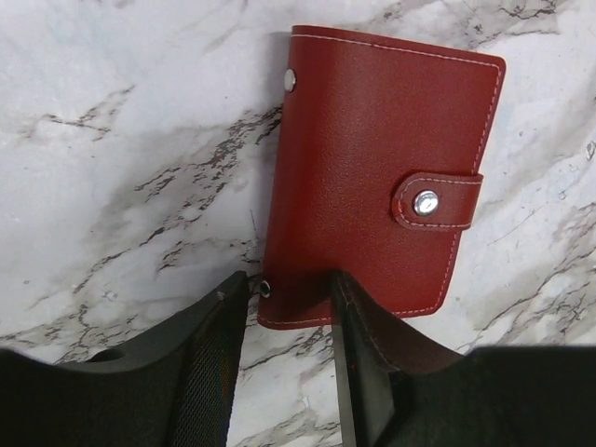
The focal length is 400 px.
How far is the point at <157, 25> from me, looking through this camera? Tell me briefly. That's 4.7 inches.
What is the depth value of the point at <92, 290>? Tell me briefly. The camera is 5.4 inches from the point at <92, 290>.
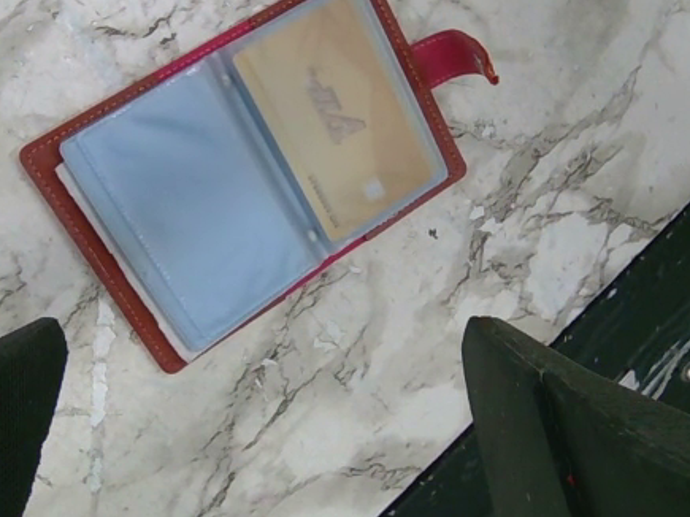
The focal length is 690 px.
How far is the point at <525, 170> from me, looking through this camera? Tell me briefly. That's 13.2 inches.
What is the depth value of the point at <240, 7>? Tell me briefly. The camera is 10.4 inches from the point at <240, 7>.
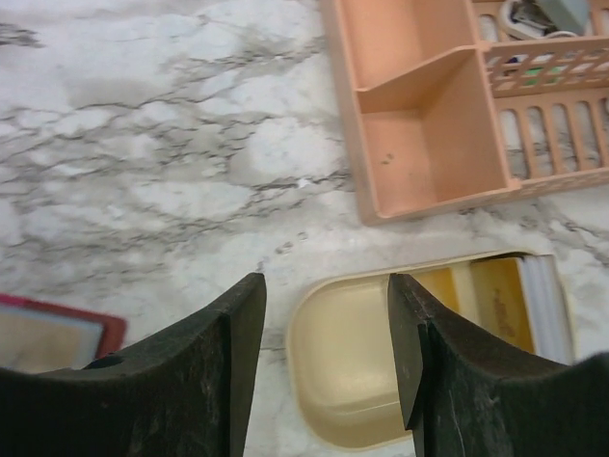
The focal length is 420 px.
How far is the point at <323, 371> from me, looking through this camera? Tell me briefly. That's 11.1 inches.
What is the depth value of the point at <413, 84>? Tell me briefly. The camera is 10.4 inches from the point at <413, 84>.
